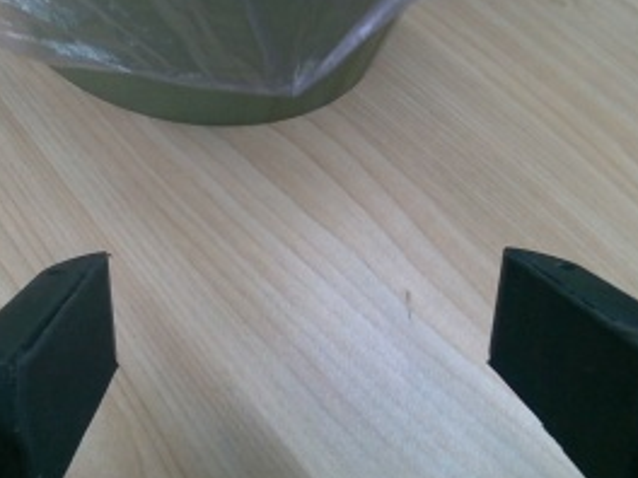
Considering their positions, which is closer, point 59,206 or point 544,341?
point 544,341

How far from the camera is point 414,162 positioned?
0.208 m

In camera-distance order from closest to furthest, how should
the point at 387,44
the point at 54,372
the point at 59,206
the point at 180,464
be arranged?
the point at 54,372 → the point at 180,464 → the point at 59,206 → the point at 387,44

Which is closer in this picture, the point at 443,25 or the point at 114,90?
the point at 114,90

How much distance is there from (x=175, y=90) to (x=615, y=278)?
0.173 m

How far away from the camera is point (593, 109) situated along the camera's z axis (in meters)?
0.251

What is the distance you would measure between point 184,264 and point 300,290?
3.8 cm

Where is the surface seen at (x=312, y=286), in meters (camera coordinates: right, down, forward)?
(-0.002, 0.015, 0.171)

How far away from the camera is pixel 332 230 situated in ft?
0.601

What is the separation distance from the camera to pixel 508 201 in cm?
21.1

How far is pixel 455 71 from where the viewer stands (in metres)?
0.241

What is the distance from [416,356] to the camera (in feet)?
0.556

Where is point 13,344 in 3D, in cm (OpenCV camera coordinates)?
(-3.8, 1.3, 6.1)

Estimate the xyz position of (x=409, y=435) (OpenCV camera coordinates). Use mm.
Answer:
(26, 57, 157)

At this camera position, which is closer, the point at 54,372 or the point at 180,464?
the point at 54,372

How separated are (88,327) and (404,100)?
0.582 ft

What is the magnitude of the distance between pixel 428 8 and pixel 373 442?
0.204 meters

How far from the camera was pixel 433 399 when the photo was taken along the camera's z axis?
0.164m

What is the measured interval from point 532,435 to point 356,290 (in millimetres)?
68

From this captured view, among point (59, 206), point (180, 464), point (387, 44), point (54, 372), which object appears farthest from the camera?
point (387, 44)

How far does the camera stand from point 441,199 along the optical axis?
203 mm

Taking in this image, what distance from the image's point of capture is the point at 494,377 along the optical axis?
0.568 feet

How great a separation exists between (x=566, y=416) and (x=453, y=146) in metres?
0.151
